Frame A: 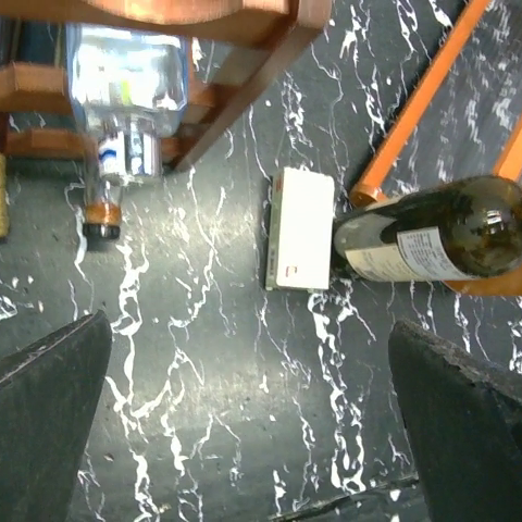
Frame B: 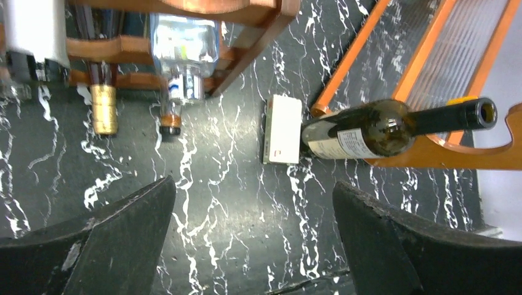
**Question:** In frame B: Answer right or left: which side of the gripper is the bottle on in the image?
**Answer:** right

